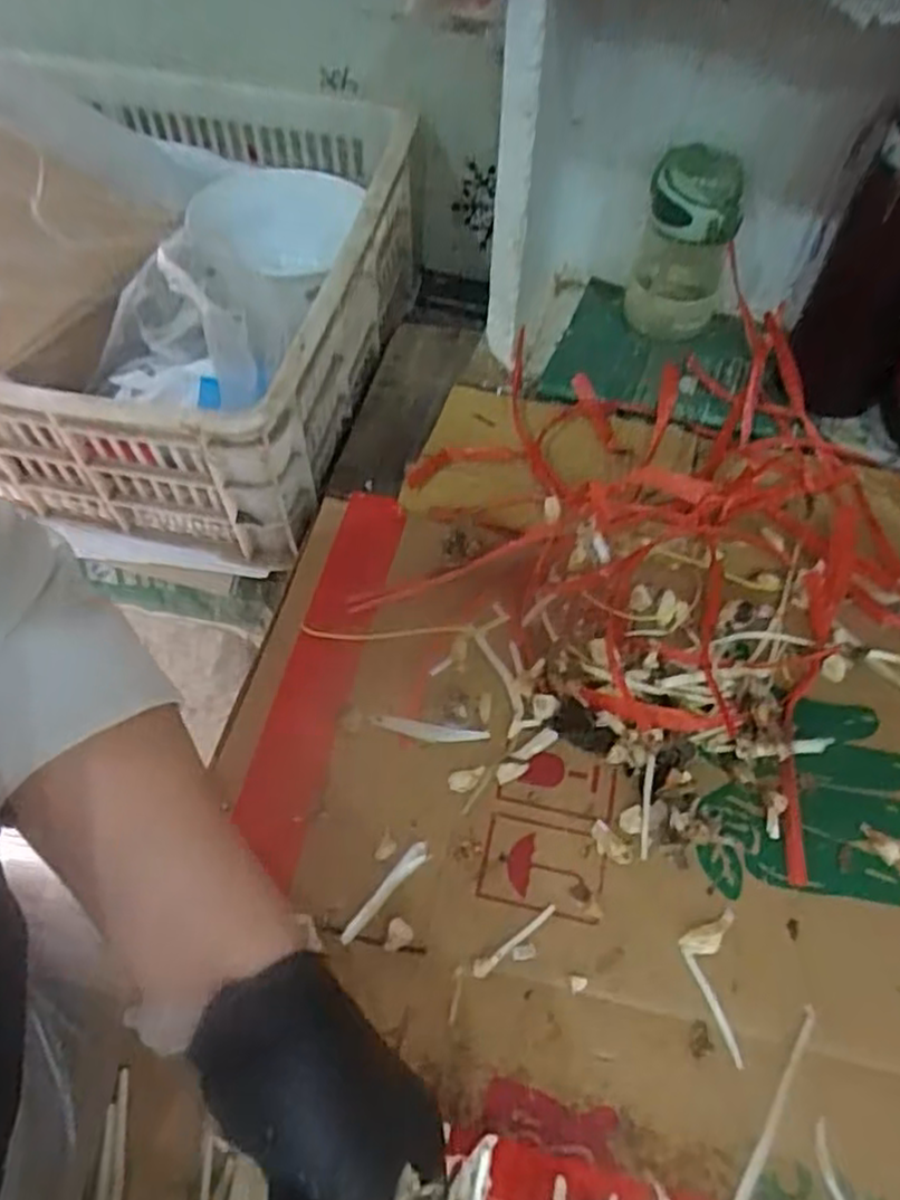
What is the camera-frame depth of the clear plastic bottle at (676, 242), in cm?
76.7
